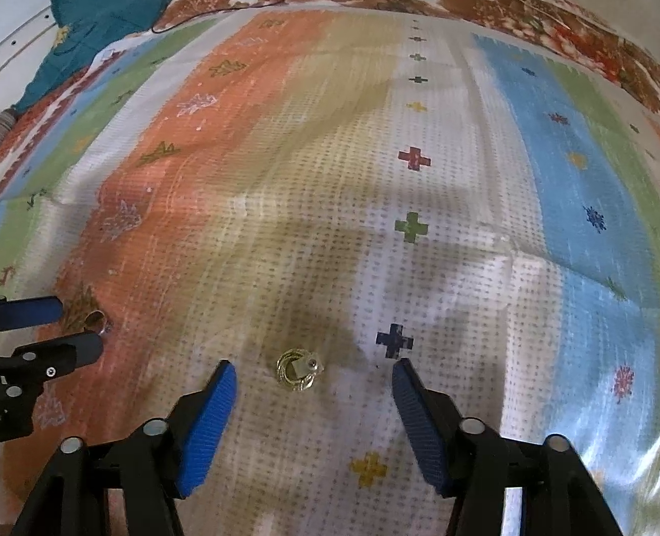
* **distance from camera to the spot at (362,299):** 5.5 in
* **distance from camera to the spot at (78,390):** 5.0 in
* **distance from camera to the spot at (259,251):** 6.2 in
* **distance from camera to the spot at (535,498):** 1.9 in
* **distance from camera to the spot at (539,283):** 5.2 in
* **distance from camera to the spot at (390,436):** 4.4 in
